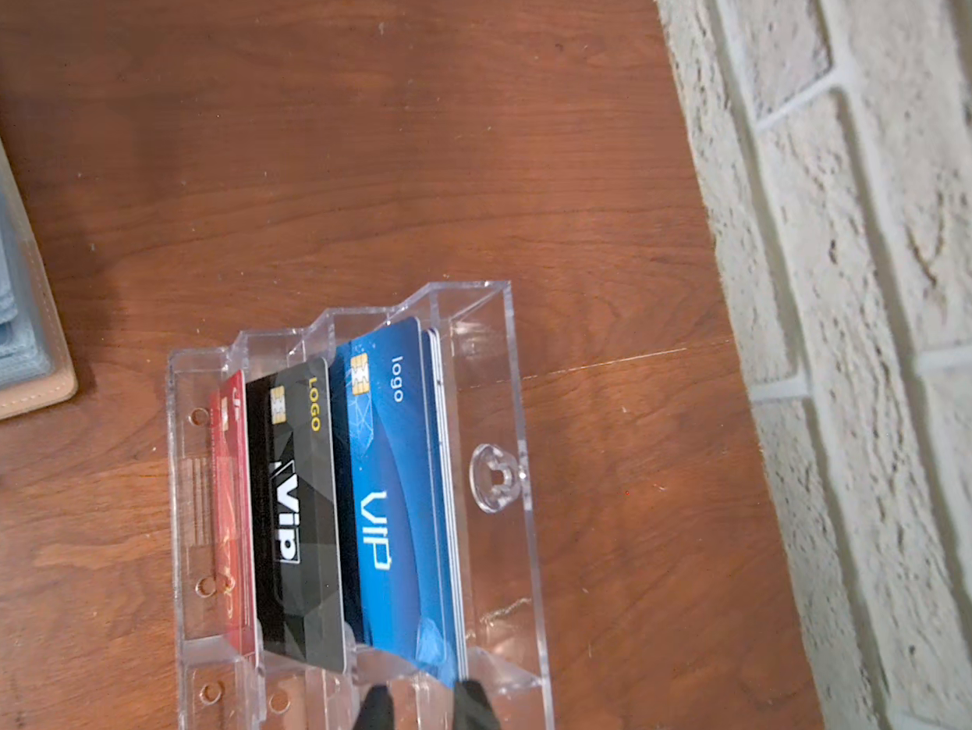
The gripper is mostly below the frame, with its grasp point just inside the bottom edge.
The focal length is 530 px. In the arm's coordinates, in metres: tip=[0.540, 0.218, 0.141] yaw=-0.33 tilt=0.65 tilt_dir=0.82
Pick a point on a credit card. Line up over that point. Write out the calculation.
Credit card: pixel (291, 475)
Going straight down, the gripper lands at: (373, 634)
Gap right in the image ≈ -0.022 m
Gap up in the image ≈ 0.041 m
Image right, in the arm's axes = (cos(yaw), sin(yaw)) = (cos(-0.33), sin(-0.33)) = (0.946, -0.324)
Image up, in the arm's axes = (-sin(yaw), cos(yaw)) = (0.324, 0.946)
Move = gap right × image right + gap up × image up = -0.022 × (0.946, -0.324) + 0.041 × (0.324, 0.946) = (-0.008, 0.046) m
Goal = tip + move = (0.540, 0.218) + (-0.008, 0.046) = (0.532, 0.264) m
Length of the move = √((-0.008)² + 0.046²) = 0.047 m
Lined up already (within 0.02 m)? 0.047 ≥ 0.02, so no
